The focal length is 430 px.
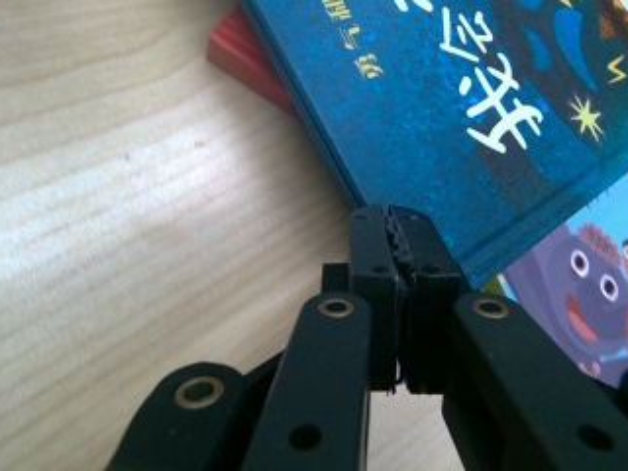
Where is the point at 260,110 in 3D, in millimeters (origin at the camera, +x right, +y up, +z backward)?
(-17, 39, -135)

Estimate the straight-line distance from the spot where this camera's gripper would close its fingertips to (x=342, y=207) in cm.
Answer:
3.0

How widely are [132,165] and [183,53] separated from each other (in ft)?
0.129

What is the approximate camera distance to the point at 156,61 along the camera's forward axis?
12.7cm

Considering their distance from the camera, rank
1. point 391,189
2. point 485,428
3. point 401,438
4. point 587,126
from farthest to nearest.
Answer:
point 587,126 > point 401,438 > point 391,189 > point 485,428

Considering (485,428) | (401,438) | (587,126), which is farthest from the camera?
(587,126)

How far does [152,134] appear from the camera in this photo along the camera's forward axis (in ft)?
0.399

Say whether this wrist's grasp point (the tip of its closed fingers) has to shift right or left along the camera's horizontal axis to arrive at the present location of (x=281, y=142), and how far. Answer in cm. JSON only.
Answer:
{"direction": "left", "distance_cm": 2.8}

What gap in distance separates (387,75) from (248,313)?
76mm

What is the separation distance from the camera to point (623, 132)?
15.6 cm

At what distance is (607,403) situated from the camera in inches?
1.94

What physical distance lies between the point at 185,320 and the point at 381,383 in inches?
2.27

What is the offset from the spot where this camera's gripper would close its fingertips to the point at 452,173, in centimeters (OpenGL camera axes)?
(2.0, 1.9, -0.2)

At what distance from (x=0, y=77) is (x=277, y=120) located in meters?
0.071

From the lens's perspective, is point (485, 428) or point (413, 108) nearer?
point (485, 428)

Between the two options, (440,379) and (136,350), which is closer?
(440,379)

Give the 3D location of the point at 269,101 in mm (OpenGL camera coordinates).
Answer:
(-14, 43, -136)

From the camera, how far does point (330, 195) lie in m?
0.137

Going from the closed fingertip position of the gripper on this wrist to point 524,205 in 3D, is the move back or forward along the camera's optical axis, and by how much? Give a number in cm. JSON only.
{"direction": "forward", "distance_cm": 2.0}

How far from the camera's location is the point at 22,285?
0.338 ft

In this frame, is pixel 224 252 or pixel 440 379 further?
pixel 224 252

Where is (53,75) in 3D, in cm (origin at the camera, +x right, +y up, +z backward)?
(-6.8, 4.2, -11.6)

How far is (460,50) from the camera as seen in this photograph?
0.451 feet

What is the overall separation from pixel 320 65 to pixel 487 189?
2.32 inches

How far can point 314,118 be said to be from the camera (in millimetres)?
119

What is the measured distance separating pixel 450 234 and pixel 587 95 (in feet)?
0.325

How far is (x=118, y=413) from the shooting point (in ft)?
0.339
